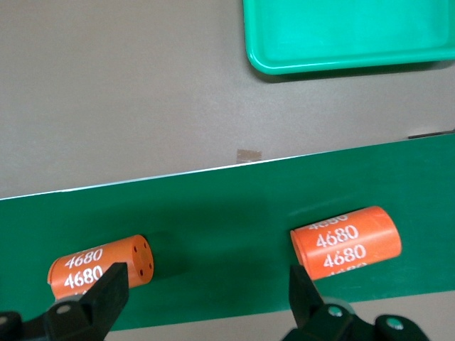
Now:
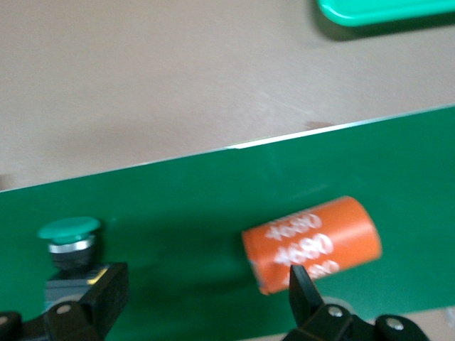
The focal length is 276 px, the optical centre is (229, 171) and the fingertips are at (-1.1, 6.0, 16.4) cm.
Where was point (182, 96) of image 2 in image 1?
[136, 124]
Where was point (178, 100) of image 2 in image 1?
[132, 126]
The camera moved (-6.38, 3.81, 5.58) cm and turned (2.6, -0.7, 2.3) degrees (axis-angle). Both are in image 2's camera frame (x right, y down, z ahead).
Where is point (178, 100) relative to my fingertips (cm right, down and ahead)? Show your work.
Match in image 1: (132, 126)
Lens distortion: small
With the camera's turn undone = (132, 126) rotated by (-2.6, 0.7, -2.3) degrees = (135, 143)
Parallax in x = 135 - 178 = -43 px
Pixels from centre = 135 - 229 = -94 px
Depth = (focal length * move right - pixels from centre * move ahead) / parallax = (276 * (-6.38) - (-94) * 5.58) / (-43) = (-1760.88 - (-524.52)) / (-43) = -1236.36 / (-43) = 28.8 cm
Right of the camera = (x - centre x) * depth / focal length = (178 - 229) * 28.8 / 276 = -5.3 cm
Down from the camera = (y - centre y) * depth / focal length = (100 - 171) * 28.8 / 276 = -7.4 cm
Offset = (right, down, depth) - fingertips = (-5.3, -7.4, 28.8) - (-1.1, 6.0, 16.4) = (-4.2, -13.4, 12.4) cm
Between the fingers? no
